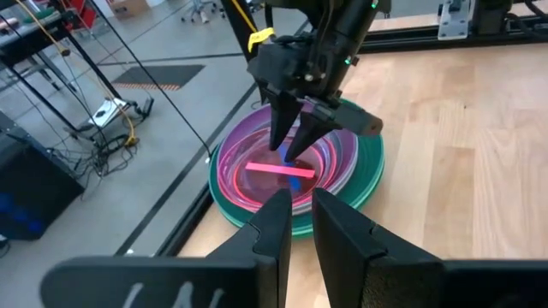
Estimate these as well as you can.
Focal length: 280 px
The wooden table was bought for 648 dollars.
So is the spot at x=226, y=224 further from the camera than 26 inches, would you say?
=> no
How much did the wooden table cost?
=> 648 dollars
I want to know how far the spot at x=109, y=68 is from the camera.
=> 159.4 inches
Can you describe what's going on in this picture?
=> A stack of colorful round dishes sits near the edge of a light wooden table, with a black robotic arm reaching over it and dark gripper fingers in the foreground. Pink and blue strips lie in the top dish. Beyond the table is a gray floor with cables, a dark mat and some equipment.
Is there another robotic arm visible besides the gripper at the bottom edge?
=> Yes, another black robotic arm reaches in from the top.
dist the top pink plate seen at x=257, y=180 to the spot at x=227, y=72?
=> 105.1 inches
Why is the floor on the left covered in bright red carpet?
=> It isn't; the floor on the left is gray and looks smooth and hard.
